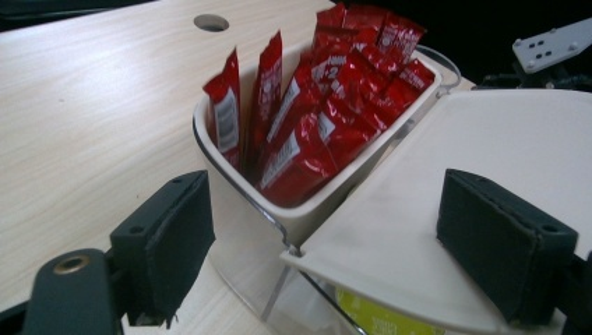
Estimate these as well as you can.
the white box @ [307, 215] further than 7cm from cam Yes
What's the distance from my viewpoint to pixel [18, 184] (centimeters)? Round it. 23cm
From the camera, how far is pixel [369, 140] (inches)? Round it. 5in
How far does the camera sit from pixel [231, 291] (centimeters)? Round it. 22cm
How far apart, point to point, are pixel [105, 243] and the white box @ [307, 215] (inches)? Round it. 7in
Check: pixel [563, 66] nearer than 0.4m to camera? Yes
